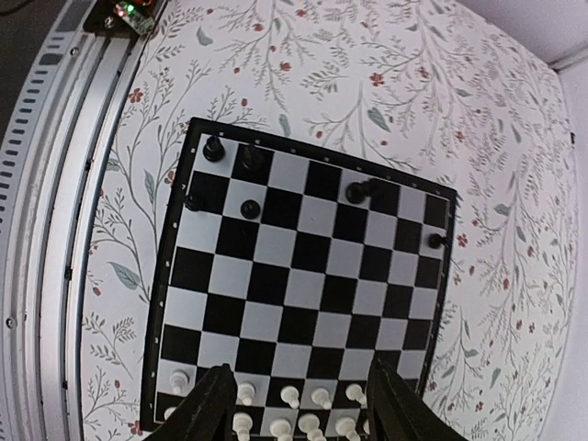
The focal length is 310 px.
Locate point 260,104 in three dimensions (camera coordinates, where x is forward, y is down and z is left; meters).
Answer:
(0.282, -0.108, 0.033)

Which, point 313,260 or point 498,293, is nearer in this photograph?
point 313,260

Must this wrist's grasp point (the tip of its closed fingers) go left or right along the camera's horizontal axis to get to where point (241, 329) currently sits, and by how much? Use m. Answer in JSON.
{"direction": "left", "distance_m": 0.046}

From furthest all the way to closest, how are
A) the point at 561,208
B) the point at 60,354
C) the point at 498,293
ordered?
the point at 561,208 > the point at 498,293 > the point at 60,354

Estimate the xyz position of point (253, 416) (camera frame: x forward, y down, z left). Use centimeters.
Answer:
(23.7, 17.5, 3.7)

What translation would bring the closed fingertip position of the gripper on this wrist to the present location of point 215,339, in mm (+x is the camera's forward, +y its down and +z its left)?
(144, 47, 67)

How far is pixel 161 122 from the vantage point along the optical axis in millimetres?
257

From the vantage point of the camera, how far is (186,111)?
26.4 centimetres

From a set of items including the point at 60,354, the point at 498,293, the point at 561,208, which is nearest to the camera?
the point at 60,354

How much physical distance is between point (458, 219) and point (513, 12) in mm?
458

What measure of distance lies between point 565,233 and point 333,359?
0.46 m

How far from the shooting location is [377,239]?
280 millimetres

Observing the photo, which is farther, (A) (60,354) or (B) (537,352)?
(B) (537,352)

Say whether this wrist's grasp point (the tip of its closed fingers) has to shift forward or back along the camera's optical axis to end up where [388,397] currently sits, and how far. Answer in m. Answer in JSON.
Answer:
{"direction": "back", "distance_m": 0.020}

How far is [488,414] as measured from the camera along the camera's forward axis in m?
0.32

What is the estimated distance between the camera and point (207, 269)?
0.24m

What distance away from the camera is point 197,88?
268 mm

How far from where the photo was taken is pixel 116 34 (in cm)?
24.5

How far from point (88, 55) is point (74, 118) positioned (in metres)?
0.07

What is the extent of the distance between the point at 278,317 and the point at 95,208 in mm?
188

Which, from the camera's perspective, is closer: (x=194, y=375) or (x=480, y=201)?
(x=194, y=375)

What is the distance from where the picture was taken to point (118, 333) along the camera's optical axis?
0.23m

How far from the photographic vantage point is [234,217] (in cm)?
25.1

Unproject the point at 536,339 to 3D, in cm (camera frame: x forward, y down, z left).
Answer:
(35.7, 18.6, -36.9)

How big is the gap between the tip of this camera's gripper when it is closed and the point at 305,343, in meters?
0.17

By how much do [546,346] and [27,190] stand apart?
0.71 m

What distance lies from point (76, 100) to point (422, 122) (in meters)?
0.37
